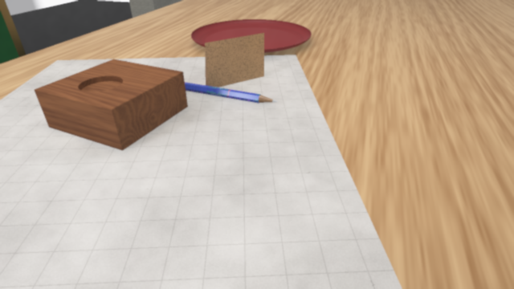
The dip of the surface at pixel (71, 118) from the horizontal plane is 90 deg.
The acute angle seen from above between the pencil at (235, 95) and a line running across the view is 22 deg.
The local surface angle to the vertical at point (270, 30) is 88 deg.
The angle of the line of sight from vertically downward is 57 deg.
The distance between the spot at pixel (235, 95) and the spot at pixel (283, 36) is 0.263 m.
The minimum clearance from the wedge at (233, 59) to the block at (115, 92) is 0.049 m.
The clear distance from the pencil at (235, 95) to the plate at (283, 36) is 0.117 m.
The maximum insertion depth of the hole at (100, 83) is 0.006 m.
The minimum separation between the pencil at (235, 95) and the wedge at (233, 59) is 0.007 m.
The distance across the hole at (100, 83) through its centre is 0.039 m.
